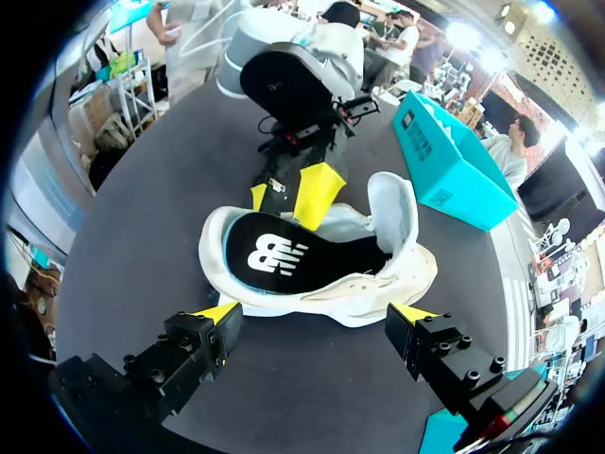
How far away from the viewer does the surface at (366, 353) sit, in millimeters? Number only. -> 212
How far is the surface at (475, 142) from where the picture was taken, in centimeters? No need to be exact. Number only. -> 47
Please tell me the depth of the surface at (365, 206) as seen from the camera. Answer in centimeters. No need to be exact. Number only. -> 33
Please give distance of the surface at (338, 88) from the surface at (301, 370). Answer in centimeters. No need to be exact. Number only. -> 30
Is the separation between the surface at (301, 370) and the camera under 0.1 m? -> No.
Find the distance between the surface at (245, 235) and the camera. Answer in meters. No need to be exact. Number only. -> 0.13
